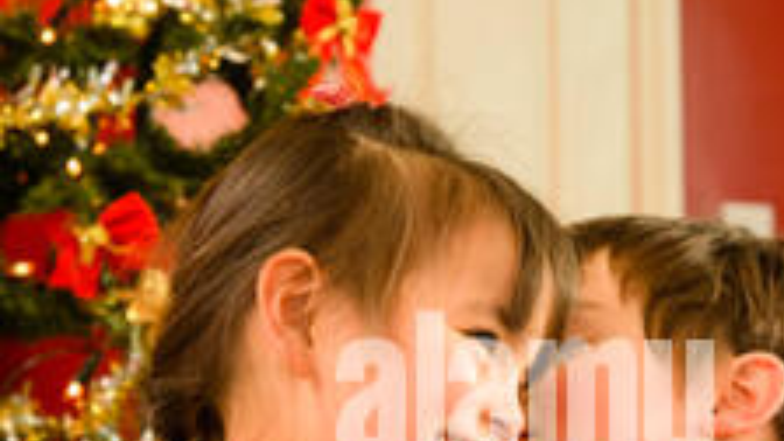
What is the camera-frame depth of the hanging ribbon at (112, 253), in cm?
247.7
